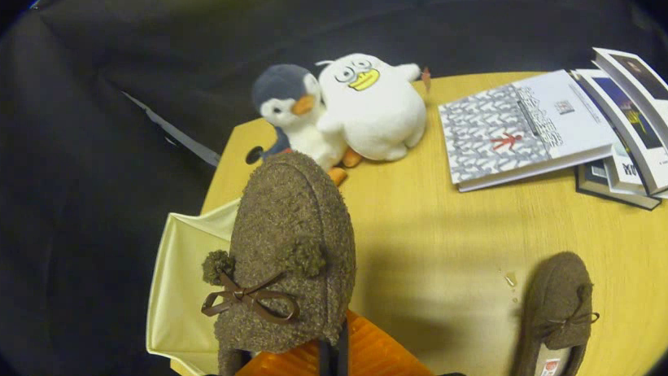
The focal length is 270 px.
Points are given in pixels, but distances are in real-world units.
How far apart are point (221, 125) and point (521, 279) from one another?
0.905 m

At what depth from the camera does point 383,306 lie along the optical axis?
0.328m

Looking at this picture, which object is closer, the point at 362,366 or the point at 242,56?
the point at 362,366

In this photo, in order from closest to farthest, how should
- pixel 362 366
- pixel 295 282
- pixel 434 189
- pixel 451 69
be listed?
pixel 362 366, pixel 295 282, pixel 434 189, pixel 451 69

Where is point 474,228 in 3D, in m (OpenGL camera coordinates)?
(0.193, -0.060, -0.326)

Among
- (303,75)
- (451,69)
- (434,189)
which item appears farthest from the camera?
(451,69)

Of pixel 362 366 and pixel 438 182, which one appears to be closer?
pixel 362 366

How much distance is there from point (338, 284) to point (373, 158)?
34.6cm

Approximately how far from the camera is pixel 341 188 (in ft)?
1.523

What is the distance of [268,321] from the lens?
0.317ft

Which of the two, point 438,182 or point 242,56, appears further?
point 242,56

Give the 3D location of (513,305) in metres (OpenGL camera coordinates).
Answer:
(0.227, -0.163, -0.247)

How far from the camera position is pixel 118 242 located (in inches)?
25.91

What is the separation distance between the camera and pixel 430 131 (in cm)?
44.5

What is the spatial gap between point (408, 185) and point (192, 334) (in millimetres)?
438

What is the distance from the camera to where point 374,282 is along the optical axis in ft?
1.154

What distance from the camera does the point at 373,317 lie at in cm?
32.5

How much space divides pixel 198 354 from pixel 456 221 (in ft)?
1.484

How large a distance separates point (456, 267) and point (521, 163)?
18.0cm

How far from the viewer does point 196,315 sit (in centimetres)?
33.7

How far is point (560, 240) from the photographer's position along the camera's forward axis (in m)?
0.254

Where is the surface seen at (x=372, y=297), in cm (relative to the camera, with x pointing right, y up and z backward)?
(5.4, -17.5, -34.2)

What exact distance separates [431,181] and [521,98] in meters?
0.218
